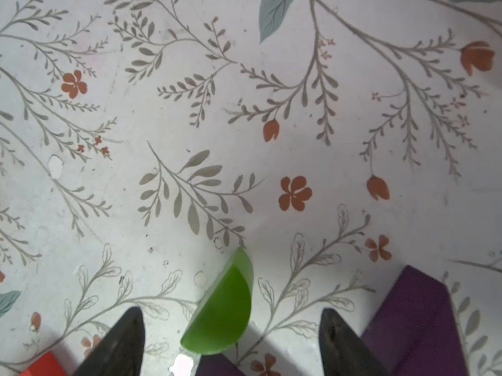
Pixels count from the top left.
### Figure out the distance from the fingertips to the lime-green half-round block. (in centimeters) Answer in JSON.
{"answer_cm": 1.5}

